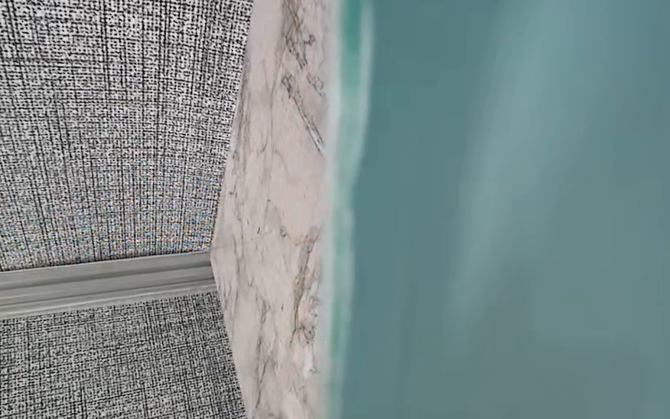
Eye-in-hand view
### camera to the spot at <131, 210> distance pls
Round it. Answer in a sentence.
It's roughly 24 inches from the lens.

### camera to the spot at <1, 342> distance pls
Round it. Answer in a sentence.
It's roughly 23 inches from the lens.

### camera to the spot at <54, 82> distance pls
Round it. Answer in a sentence.
It's roughly 18 inches from the lens.

